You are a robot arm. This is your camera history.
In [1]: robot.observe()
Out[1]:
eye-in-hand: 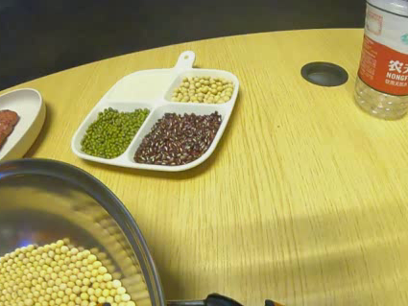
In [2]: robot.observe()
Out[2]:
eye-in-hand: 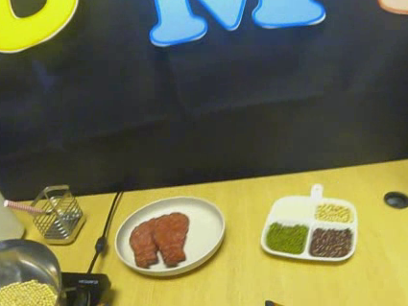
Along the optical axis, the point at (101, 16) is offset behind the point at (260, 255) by 9.4 cm.
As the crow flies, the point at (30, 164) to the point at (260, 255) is 63.7 cm.
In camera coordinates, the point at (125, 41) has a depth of 58.7 cm.
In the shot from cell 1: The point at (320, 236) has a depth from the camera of 19.4 cm.
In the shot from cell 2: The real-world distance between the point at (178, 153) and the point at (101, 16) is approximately 38.7 cm.
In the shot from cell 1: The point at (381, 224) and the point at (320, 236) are 4.8 cm apart.
